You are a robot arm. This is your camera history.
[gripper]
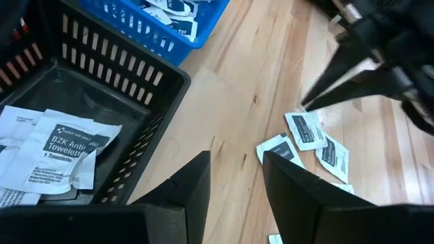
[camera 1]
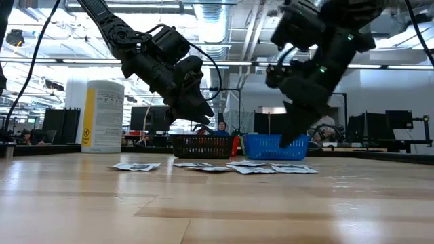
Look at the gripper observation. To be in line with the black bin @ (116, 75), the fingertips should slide 9 centimeters left.
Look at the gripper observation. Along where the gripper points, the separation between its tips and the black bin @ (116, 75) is 7 centimeters.
